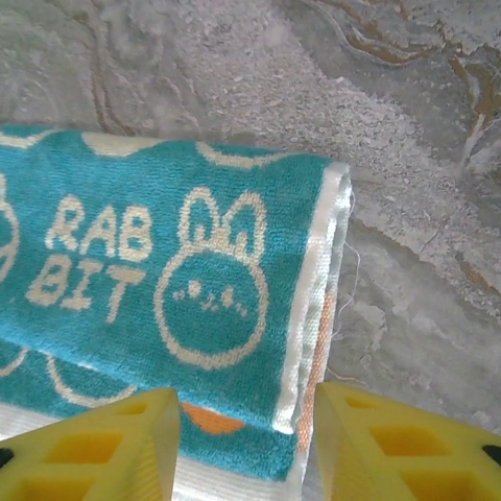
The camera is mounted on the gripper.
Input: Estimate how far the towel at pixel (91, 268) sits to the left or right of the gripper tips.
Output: Left by 6.6 cm.
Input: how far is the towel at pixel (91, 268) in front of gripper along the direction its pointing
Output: 8.6 cm.
